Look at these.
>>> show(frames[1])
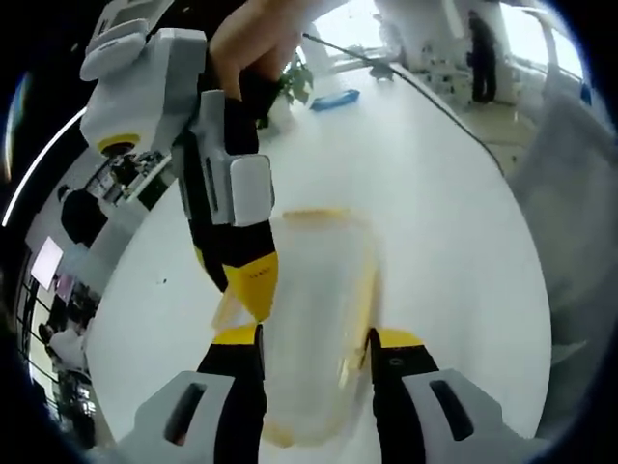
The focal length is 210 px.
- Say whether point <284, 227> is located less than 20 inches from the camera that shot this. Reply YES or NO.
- YES
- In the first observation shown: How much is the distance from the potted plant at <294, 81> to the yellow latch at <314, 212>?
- about 22.1 inches
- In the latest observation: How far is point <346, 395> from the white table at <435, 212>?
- about 8.5 inches
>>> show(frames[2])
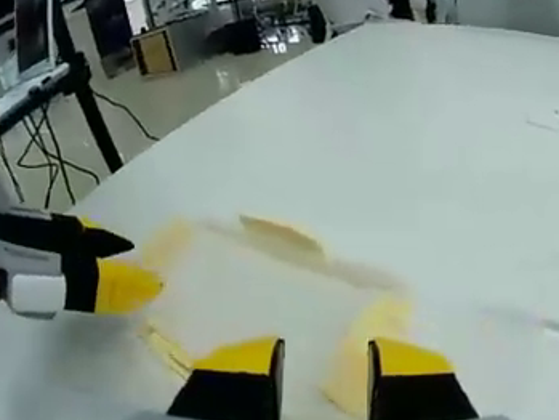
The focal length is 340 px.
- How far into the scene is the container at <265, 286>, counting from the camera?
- about 8.4 inches
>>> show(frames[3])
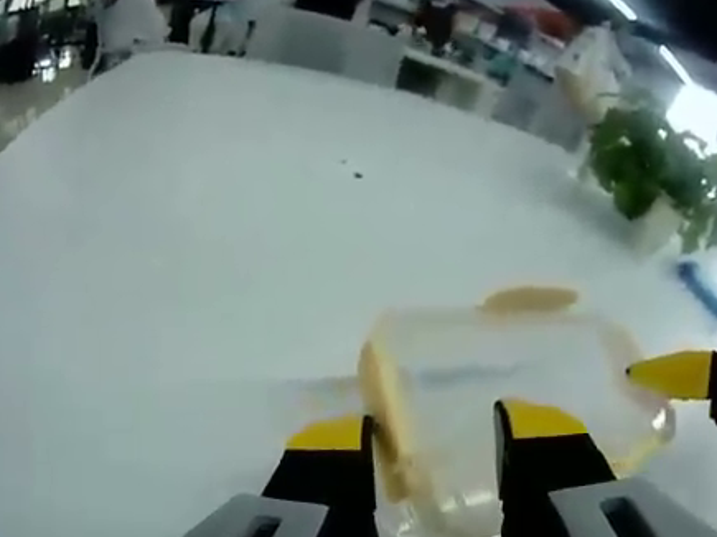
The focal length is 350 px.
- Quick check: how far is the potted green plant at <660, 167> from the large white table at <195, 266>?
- about 27.4 inches
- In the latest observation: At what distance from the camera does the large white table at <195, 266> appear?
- about 9.3 inches
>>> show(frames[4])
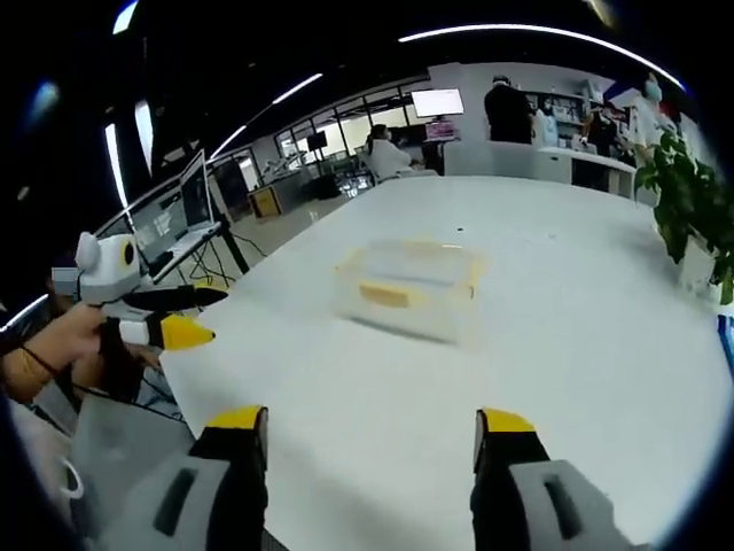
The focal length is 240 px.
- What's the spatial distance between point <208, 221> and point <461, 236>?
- about 27.2 inches
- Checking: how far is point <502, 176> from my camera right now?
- about 32.9 inches
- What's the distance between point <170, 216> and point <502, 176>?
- about 233.0 inches
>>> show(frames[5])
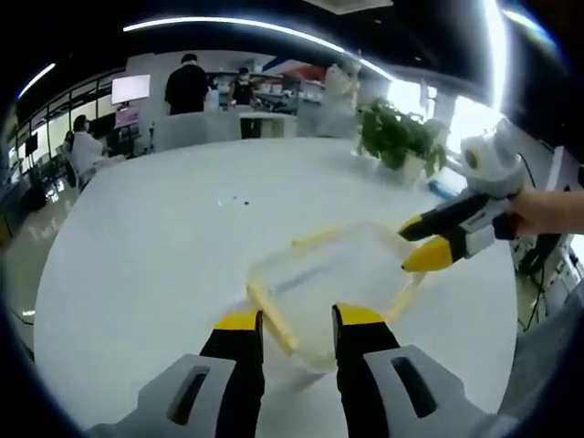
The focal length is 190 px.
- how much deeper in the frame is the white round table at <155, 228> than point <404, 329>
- about 3.6 inches
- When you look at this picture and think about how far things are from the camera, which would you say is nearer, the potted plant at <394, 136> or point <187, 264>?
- point <187, 264>
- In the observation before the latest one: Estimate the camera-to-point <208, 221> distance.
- about 23.0 inches
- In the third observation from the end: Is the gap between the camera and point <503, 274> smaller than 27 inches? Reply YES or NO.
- YES
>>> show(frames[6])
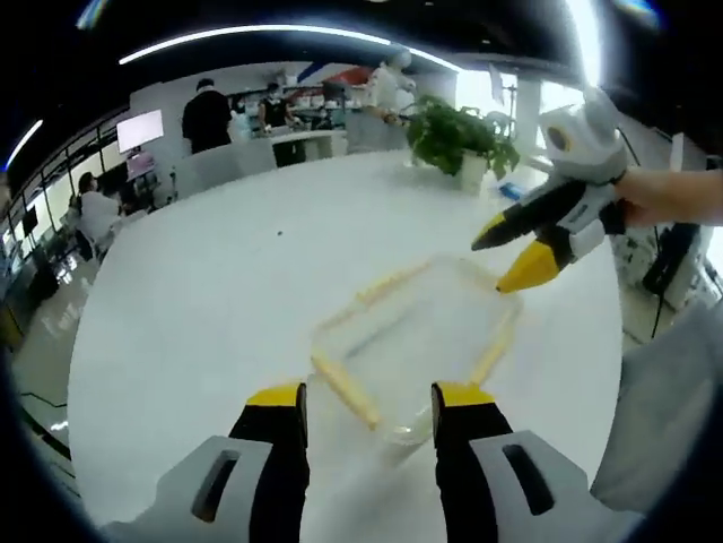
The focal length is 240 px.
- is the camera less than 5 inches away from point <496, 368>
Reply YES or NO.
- NO
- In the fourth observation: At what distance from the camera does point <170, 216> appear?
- about 149.8 inches
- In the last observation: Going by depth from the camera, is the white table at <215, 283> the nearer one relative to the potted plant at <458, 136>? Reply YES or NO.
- YES
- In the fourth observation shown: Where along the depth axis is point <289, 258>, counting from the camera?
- about 23.4 inches
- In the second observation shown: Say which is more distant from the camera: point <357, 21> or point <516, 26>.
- point <357, 21>
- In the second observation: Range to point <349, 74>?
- about 20.1 inches
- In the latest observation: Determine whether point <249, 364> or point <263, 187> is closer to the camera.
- point <249, 364>
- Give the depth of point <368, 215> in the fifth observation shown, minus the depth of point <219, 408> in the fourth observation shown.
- 5.4 inches
